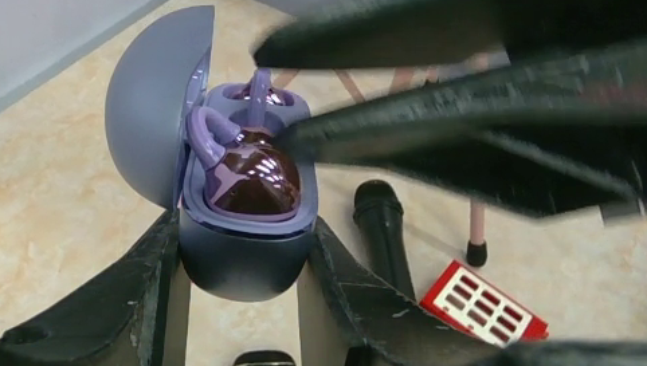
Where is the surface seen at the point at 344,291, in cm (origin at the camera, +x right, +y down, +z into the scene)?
(0.3, 1.7, 9.5)

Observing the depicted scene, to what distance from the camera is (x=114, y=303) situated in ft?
0.28

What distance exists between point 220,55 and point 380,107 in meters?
0.70

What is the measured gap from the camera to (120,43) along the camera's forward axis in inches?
29.34

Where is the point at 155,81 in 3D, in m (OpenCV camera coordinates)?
(-0.033, -0.020, 0.110)

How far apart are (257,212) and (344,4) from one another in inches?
1.66

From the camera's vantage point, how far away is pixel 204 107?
11.8 centimetres

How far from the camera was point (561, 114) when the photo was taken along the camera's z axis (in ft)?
0.34

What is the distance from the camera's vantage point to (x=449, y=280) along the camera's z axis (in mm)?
559

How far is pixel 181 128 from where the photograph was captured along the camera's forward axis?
0.356 feet

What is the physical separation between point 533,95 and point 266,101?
5.7 cm

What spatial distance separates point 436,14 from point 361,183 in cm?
55.7

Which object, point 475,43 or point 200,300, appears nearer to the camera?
point 475,43

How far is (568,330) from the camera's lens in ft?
1.94

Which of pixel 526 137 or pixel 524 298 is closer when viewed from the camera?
pixel 526 137

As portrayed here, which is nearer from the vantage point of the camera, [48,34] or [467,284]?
[467,284]

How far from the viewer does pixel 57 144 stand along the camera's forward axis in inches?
23.72

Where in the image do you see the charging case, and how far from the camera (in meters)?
(240, 262), 0.108 meters
